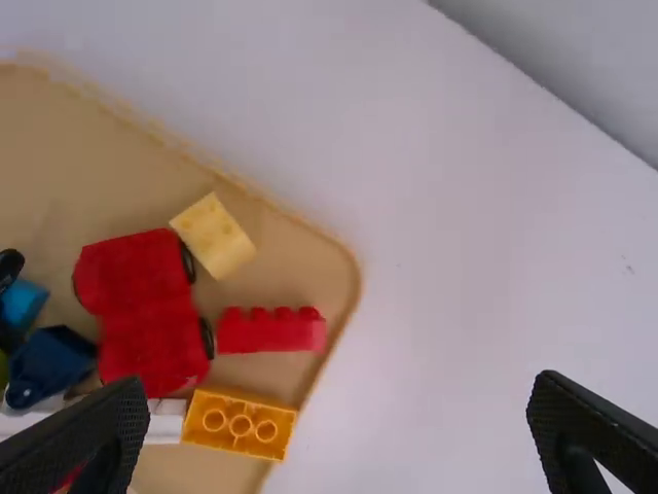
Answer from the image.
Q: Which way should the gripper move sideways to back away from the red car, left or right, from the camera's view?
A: right
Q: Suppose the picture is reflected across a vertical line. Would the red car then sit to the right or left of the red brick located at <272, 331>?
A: right
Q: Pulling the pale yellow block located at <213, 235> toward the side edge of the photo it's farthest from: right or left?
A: right
